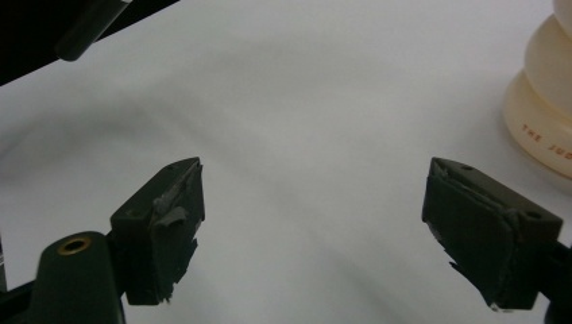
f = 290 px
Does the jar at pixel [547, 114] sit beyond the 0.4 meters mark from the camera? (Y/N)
N
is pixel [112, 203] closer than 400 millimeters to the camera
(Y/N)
Y
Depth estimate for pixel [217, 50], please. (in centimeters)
Pixel [217, 50] sits about 33.9 centimeters away.
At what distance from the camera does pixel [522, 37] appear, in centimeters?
About 24.7 centimeters from the camera.
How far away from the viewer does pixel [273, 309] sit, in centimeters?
Around 15.0 centimeters.
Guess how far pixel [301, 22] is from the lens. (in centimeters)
About 34.4 centimeters from the camera.
